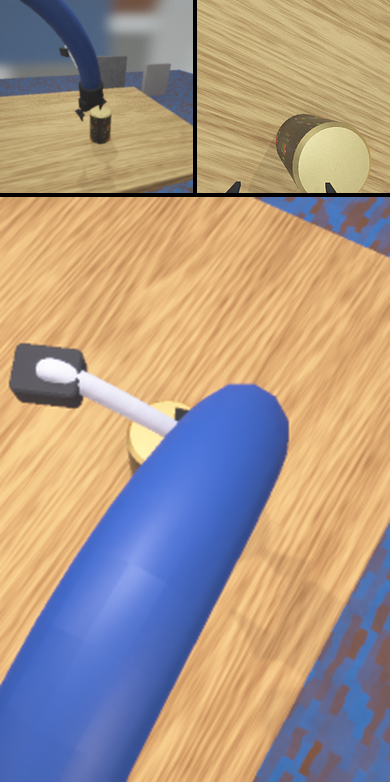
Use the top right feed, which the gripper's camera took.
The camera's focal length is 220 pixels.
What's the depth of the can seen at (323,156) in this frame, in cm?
The z-distance from the camera to the can seen at (323,156) is 18.8 cm.
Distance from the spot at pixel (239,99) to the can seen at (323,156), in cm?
The vector from the can seen at (323,156) to the spot at pixel (239,99) has a length of 14.0 cm.
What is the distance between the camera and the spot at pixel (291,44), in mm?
The camera sees the spot at pixel (291,44) at a depth of 296 mm.
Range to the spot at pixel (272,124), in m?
The distance from the camera to the spot at pixel (272,124) is 0.289 m.
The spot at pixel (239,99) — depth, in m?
Looking through the camera, the spot at pixel (239,99) is about 0.280 m away.
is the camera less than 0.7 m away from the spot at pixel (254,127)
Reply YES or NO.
YES
